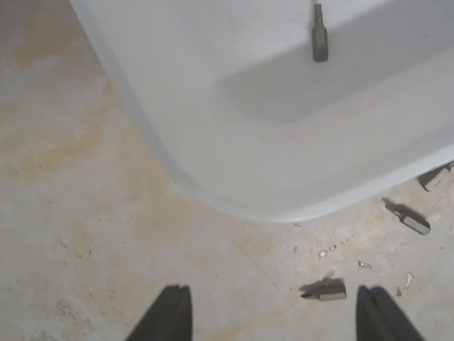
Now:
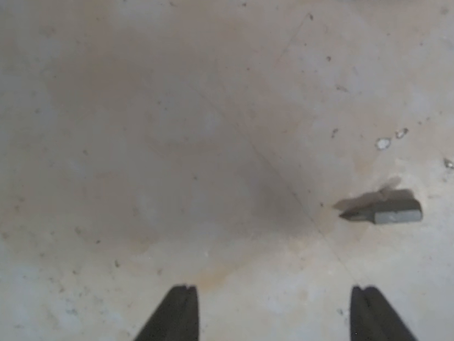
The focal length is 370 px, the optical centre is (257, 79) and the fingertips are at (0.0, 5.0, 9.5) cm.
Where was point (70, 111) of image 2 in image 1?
[143, 242]
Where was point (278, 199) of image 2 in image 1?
[265, 287]
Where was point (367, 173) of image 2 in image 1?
[315, 271]
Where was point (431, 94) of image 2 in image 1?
[347, 226]
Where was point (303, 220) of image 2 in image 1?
[280, 298]
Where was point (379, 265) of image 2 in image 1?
[327, 322]
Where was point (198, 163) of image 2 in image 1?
[218, 268]
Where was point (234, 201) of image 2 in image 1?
[240, 289]
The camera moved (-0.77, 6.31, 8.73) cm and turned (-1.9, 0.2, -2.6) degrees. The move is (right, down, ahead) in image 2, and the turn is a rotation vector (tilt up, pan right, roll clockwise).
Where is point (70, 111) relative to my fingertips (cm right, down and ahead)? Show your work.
Match in image 1: (143, 242)
Lens distortion: small, but non-square pixels can throw off triangulation
Depth by eye ~ 11.5 cm
Right of the camera = (x - centre x) * depth / focal length = (70 - 257) * 11.5 / 370 = -5.8 cm
Down from the camera = (y - centre y) * depth / focal length = (111 - 79) * 11.5 / 370 = 1.0 cm
From the fingertips = (right, down, depth) - fingertips = (-5.8, 1.0, 11.5) - (0.0, 5.0, 9.5) = (-5.8, -4.0, 2.0) cm
Is that point where the fingertips would close? no
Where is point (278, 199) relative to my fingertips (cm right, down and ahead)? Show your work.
Match in image 1: (265, 287)
Lens distortion: small, but non-square pixels can throw off triangulation
Depth by eye ~ 11.6 cm
Right of the camera ~ 0.7 cm
Down from the camera ~ 3.5 cm
From the fingertips = (right, down, depth) - fingertips = (0.7, 3.5, 11.6) - (0.0, 5.0, 9.5) = (0.7, -1.5, 2.1) cm
Is that point where the fingertips would close? no
